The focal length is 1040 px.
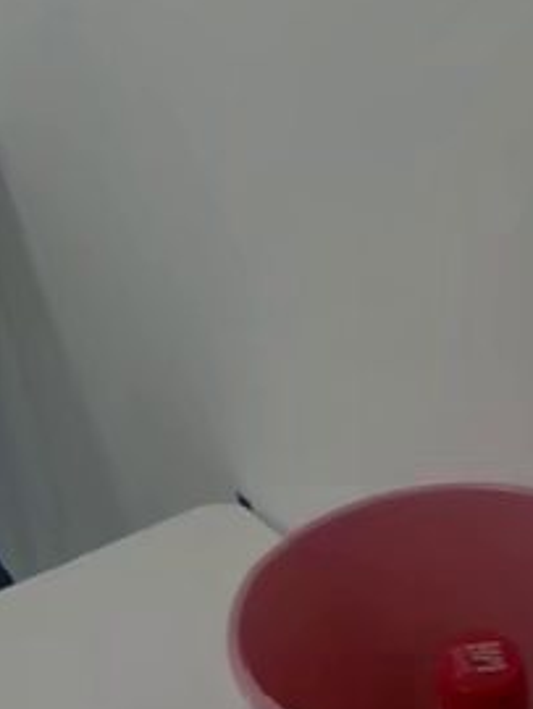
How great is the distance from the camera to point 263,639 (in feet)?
1.398

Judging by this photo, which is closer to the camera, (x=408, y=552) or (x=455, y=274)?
(x=408, y=552)

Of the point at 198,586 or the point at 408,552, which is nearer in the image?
the point at 408,552

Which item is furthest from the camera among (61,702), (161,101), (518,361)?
(161,101)

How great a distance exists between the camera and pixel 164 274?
99.5 centimetres

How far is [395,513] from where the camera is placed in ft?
1.544

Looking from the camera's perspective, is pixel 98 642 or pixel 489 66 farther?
pixel 98 642

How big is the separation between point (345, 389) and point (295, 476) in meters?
0.145

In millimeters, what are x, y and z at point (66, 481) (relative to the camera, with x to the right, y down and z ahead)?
(-294, 185, 1601)

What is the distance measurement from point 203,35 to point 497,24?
1.097 feet

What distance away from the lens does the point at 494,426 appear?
597 millimetres

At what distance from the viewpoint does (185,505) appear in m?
1.143

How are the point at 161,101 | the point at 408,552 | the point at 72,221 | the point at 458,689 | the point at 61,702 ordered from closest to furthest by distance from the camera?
the point at 458,689 < the point at 408,552 < the point at 61,702 < the point at 161,101 < the point at 72,221

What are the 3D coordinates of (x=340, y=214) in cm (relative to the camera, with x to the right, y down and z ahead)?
(4.9, -9.3, 67.8)

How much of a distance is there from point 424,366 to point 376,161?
0.428ft

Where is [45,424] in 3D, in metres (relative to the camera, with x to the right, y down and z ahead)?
(-0.329, 0.101, 1.614)

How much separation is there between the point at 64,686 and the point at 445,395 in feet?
1.127

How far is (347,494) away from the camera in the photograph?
79.1 centimetres

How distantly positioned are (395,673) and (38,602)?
1.476 feet

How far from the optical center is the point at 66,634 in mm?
818

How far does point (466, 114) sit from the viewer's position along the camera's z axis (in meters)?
0.534

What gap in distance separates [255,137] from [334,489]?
10.81 inches

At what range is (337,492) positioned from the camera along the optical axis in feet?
2.640
